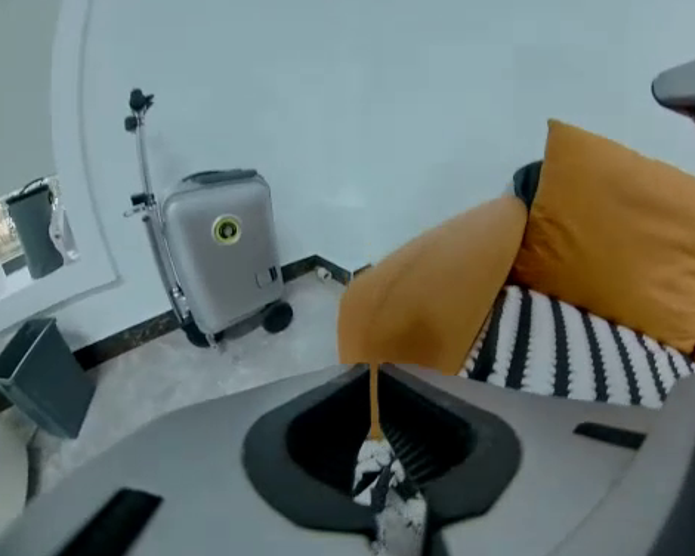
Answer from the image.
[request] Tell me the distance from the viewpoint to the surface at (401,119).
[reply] 66.5cm
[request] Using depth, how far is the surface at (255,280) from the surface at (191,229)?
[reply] 24.5cm
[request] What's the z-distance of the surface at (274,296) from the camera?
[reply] 75.9cm
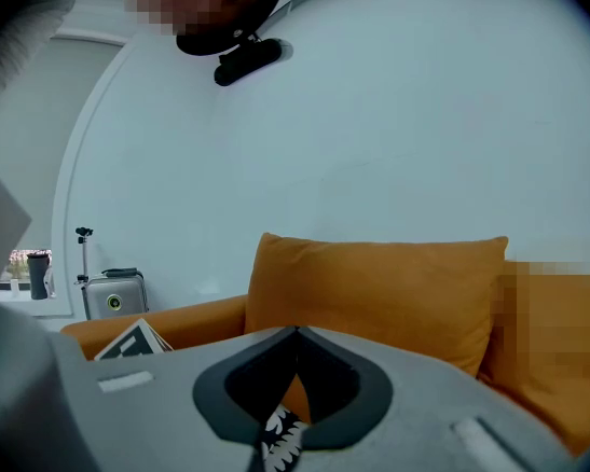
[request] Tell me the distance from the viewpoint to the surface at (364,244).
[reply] 24.7cm
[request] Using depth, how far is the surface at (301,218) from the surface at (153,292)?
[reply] 111.0cm
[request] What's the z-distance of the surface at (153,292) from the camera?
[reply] 85.8cm
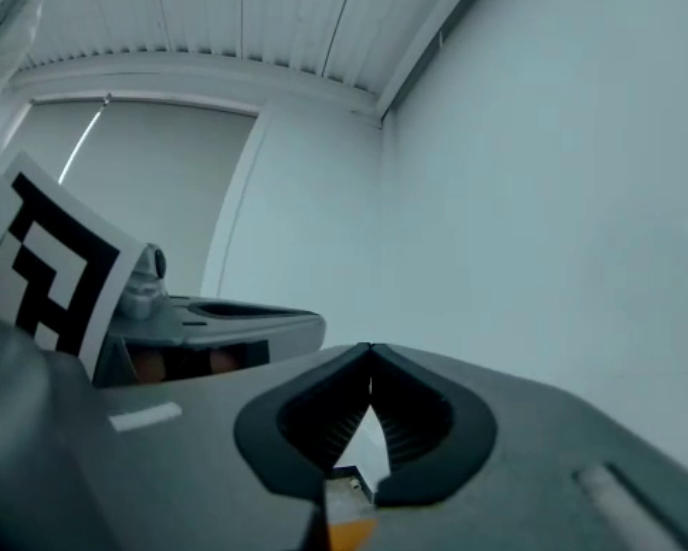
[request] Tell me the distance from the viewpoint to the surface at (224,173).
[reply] 129.0cm
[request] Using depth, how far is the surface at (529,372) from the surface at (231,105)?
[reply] 226.5cm
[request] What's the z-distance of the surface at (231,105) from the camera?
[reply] 130.4cm
